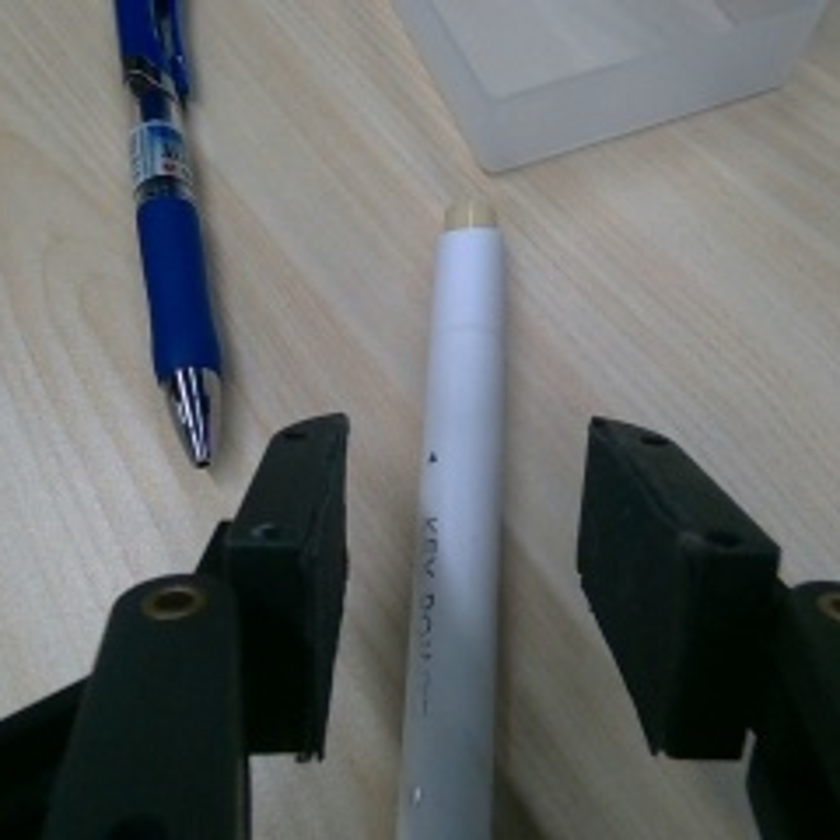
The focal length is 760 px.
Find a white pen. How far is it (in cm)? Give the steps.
Pixel: (460, 456)
Opposite edges: (420, 520), (497, 524)
Size in the image = √((497 - 420)² + (524 - 520)²) = 77 px
True size ≈ 1.2 cm
Depth = focal length · true size / size in the image = 760 · 1.2 / 77 = 11.8 cm
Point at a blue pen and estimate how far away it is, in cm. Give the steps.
Pixel: (159, 229)
Opposite edges: (138, 235), (200, 228)
Size in the image = √((200 - 138)² + (235 - 228)²) = 62 px
True size ≈ 1.2 cm
Depth = focal length · true size / size in the image = 760 · 1.2 / 62 = 14.7 cm
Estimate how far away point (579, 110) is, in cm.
14.7
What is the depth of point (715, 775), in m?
0.107
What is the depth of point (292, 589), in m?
0.069
